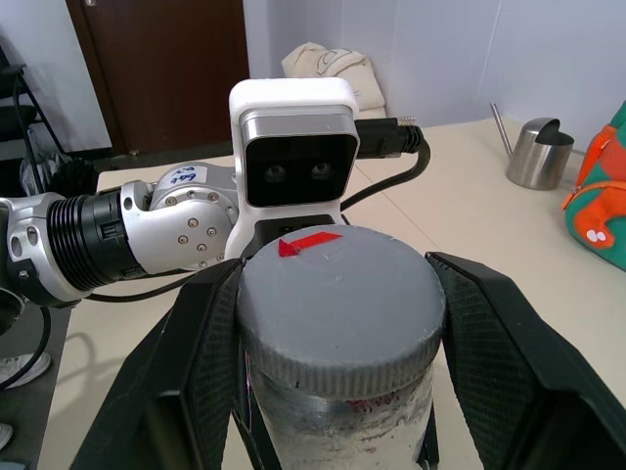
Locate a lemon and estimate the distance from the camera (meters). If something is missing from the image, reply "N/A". N/A
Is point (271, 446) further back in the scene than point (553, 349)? yep
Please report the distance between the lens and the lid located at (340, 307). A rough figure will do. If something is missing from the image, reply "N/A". It's about 0.08 m away.
